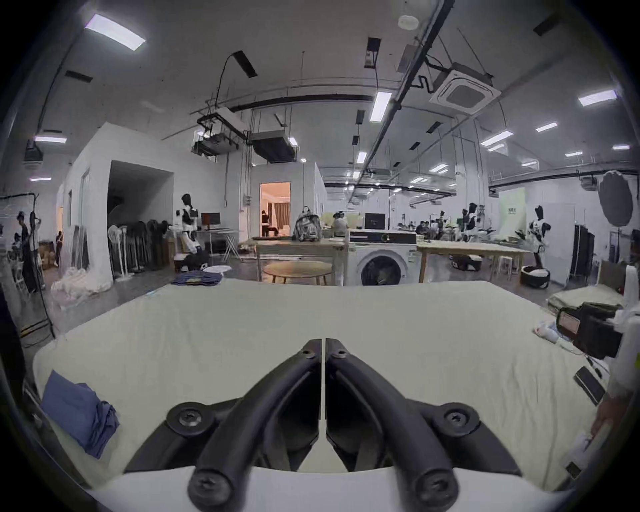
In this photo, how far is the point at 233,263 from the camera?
434.3cm

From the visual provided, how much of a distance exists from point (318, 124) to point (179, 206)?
6.12 meters

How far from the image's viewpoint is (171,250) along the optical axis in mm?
3787

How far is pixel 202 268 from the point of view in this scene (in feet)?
10.77

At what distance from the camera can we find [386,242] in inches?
58.18

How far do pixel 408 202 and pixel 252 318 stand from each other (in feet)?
27.87

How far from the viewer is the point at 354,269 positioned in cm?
155.3

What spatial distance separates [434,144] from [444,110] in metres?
1.55

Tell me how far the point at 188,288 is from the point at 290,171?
6249 mm

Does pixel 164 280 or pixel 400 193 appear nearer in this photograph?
pixel 164 280

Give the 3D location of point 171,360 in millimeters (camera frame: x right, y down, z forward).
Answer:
(-379, 267, 338)

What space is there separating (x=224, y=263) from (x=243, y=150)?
3.97 metres

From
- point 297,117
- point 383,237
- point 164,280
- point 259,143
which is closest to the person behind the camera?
point 383,237

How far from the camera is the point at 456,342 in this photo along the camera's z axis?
1.476 feet

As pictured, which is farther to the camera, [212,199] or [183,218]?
[212,199]

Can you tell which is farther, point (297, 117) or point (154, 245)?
point (297, 117)

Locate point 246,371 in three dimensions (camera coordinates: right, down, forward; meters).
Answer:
(-0.174, 0.270, 0.372)

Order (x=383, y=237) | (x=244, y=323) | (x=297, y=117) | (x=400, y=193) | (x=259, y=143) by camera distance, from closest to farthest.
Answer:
(x=244, y=323) < (x=383, y=237) < (x=259, y=143) < (x=297, y=117) < (x=400, y=193)

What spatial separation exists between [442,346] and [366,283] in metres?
1.15

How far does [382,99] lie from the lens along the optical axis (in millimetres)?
2759

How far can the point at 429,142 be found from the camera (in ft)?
23.66

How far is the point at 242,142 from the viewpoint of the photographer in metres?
5.41

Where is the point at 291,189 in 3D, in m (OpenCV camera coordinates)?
(-0.991, -2.331, 6.303)
